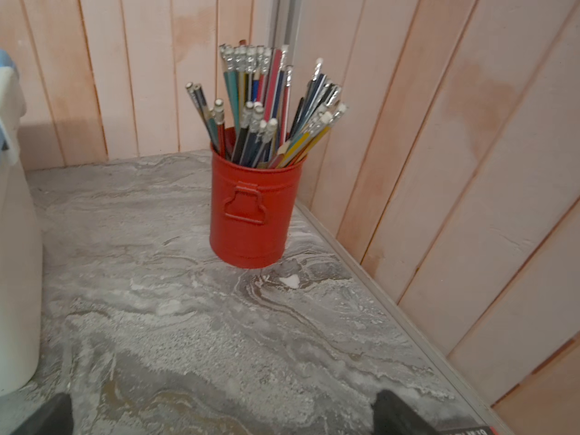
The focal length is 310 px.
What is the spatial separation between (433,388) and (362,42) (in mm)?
344

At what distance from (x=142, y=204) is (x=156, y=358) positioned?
0.711 ft

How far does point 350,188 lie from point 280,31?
0.247m

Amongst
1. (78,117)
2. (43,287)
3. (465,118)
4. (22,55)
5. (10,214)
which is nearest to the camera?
(10,214)

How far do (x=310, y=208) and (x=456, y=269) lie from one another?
0.238 metres

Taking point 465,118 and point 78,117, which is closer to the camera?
point 465,118

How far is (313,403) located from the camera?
242 millimetres

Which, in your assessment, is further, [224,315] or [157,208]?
[157,208]

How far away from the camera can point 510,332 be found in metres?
0.312

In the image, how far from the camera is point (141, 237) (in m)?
0.339

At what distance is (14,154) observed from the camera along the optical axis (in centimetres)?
15.4

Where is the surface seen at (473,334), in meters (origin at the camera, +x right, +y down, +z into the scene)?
(0.170, 0.107, 0.338)

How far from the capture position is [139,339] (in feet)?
0.801

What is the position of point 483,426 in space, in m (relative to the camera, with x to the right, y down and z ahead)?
(0.130, 0.137, 0.244)

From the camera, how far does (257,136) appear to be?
0.244 meters

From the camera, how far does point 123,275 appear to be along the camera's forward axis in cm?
29.2

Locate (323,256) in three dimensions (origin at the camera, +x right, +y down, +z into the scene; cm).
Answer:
(3.4, 4.3, 37.5)

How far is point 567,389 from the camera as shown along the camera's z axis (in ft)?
0.930

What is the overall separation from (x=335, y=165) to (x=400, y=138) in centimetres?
10.7

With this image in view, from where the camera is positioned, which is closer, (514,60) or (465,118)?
(514,60)

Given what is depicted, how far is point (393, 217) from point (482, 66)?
15.5 centimetres

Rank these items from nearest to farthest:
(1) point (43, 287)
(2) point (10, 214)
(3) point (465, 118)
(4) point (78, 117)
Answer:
1. (2) point (10, 214)
2. (1) point (43, 287)
3. (3) point (465, 118)
4. (4) point (78, 117)

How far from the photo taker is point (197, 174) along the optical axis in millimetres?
467
